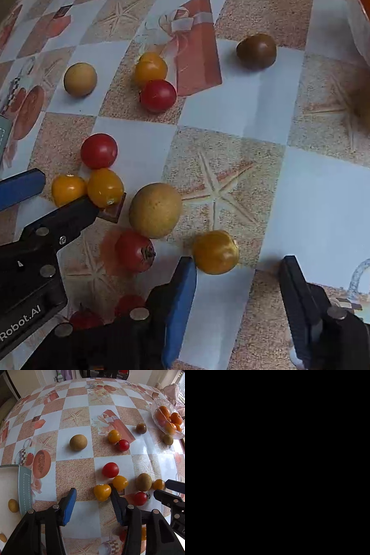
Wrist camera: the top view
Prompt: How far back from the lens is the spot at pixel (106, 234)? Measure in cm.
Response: ~15.5 centimeters.

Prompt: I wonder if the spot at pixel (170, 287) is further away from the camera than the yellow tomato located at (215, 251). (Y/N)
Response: N.

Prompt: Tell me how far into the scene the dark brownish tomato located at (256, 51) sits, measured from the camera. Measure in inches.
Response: ~5.0 inches.

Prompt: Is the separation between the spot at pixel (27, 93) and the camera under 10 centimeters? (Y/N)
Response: N.

